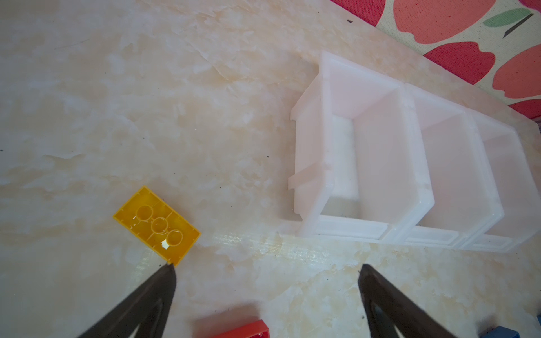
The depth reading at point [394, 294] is 7.1 centimetres.
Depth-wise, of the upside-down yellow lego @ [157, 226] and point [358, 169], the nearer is the upside-down yellow lego @ [157, 226].
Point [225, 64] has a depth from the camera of 25.4 centimetres.
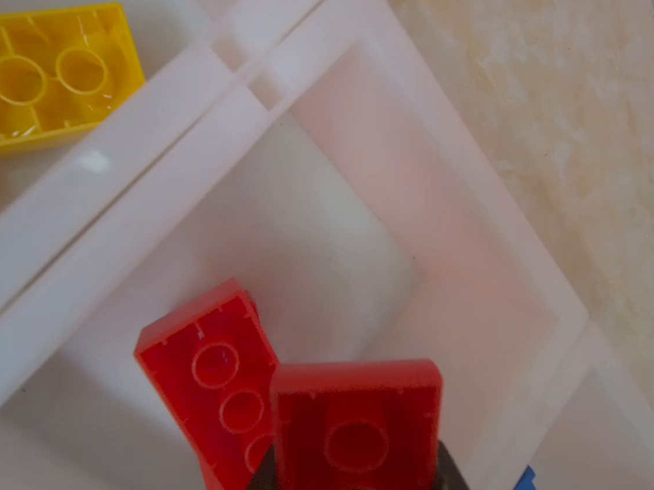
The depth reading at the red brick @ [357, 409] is 7.0 centimetres.
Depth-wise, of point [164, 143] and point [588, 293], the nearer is point [164, 143].
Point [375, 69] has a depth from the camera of 9.4 centimetres.
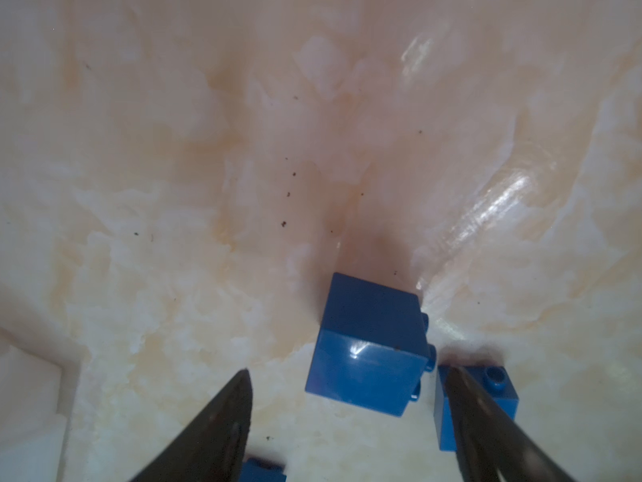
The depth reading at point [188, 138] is 10.6 centimetres.
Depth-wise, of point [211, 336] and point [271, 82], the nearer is point [271, 82].
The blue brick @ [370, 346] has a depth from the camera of 9.2 centimetres.
